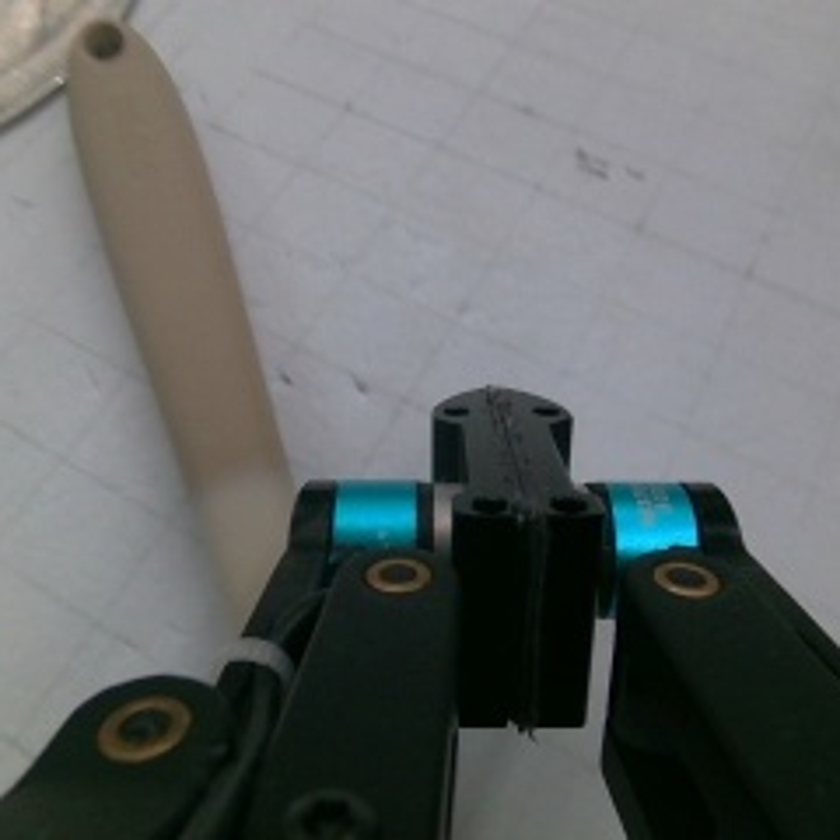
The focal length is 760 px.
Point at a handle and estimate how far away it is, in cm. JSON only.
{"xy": [176, 299], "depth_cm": 13.5}
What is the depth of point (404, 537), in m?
0.078
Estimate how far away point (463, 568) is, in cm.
7.4
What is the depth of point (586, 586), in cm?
7.3
